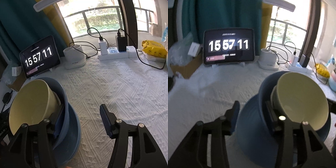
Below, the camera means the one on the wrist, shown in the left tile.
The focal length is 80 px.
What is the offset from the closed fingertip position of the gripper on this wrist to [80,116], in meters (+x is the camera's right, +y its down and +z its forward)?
(-0.008, 0.046, 0.062)

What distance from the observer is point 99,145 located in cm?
12.9

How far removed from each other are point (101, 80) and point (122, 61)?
12.9 centimetres

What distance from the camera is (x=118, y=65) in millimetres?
278

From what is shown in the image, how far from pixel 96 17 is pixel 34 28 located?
1607 millimetres

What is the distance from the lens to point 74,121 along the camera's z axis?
0.472 feet

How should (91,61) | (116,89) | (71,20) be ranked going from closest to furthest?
1. (116,89)
2. (91,61)
3. (71,20)

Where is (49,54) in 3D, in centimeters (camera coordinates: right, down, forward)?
(-17.6, -15.3, 36.3)

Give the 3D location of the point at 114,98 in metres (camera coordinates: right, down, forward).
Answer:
(0.081, 0.039, 0.197)

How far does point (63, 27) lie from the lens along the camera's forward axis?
0.30m

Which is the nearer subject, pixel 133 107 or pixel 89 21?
pixel 133 107

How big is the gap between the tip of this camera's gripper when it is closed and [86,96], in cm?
10.2

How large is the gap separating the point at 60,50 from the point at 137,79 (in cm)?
38.7

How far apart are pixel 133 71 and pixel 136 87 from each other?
0.07 metres

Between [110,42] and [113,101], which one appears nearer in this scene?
[113,101]

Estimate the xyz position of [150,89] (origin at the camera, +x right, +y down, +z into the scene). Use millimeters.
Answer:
(194, 17, 171)

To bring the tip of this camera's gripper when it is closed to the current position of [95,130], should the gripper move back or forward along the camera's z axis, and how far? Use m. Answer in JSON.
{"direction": "forward", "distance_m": 0.027}

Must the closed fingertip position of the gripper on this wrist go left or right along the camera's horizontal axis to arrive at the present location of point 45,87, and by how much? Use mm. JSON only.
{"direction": "left", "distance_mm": 67}

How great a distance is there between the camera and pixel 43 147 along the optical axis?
0.04 m

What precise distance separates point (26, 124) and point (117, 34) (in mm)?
370

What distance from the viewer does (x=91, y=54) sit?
37.5 centimetres

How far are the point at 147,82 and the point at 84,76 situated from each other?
226mm

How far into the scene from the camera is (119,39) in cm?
26.0

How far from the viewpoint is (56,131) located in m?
0.07

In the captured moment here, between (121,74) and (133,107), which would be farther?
(121,74)

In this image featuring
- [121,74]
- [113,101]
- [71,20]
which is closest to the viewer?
[113,101]

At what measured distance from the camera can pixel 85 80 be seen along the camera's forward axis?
27.6 cm
